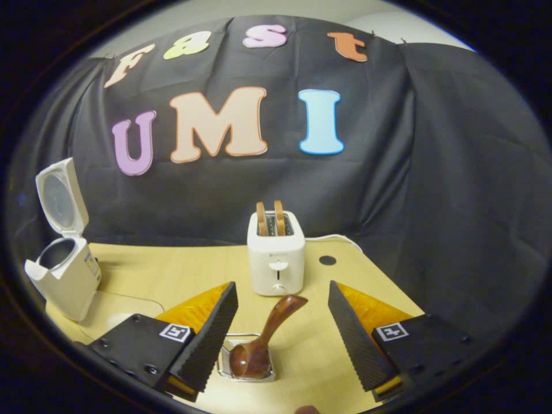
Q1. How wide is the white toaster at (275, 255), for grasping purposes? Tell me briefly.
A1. The white toaster at (275, 255): about 11.4 centimetres.

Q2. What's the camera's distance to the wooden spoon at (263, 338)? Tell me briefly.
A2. 18.8 centimetres, roughly.

